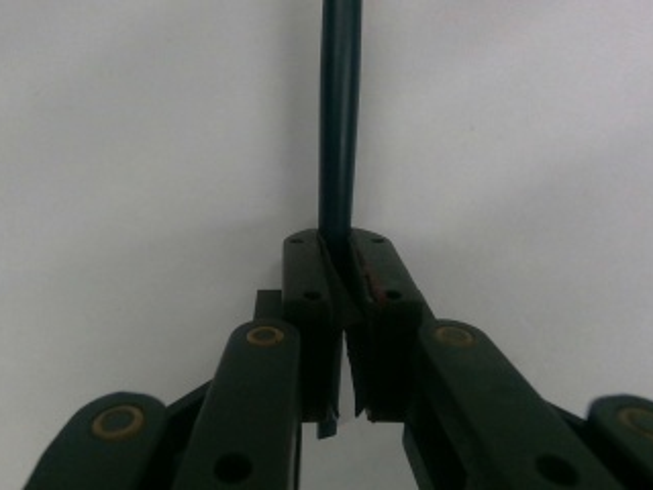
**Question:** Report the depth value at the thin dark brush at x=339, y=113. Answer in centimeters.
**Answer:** 7.9cm

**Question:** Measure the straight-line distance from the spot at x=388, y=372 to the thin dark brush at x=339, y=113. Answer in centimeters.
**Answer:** 4.6cm

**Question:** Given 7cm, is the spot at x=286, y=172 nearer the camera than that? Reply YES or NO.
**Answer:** NO

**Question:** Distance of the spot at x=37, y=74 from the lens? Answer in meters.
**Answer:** 0.101m

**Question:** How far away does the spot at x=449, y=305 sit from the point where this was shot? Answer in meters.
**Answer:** 0.121m

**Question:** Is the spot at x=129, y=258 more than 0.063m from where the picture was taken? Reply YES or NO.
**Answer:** YES

